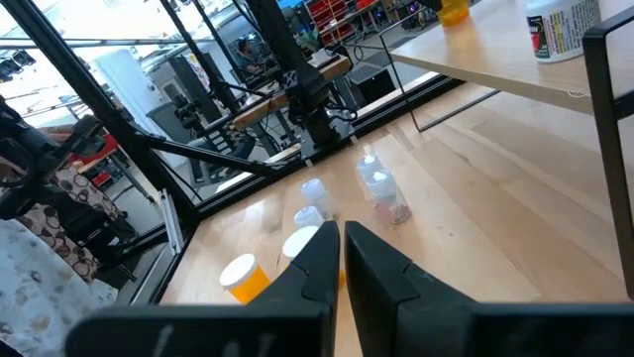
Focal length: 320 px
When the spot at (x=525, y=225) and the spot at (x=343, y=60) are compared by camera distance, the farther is the spot at (x=343, y=60).
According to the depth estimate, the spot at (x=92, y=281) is 263.8 centimetres from the camera.
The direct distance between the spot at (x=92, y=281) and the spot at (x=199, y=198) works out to 254.9 centimetres.
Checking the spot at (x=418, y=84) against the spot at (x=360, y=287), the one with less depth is the spot at (x=360, y=287).
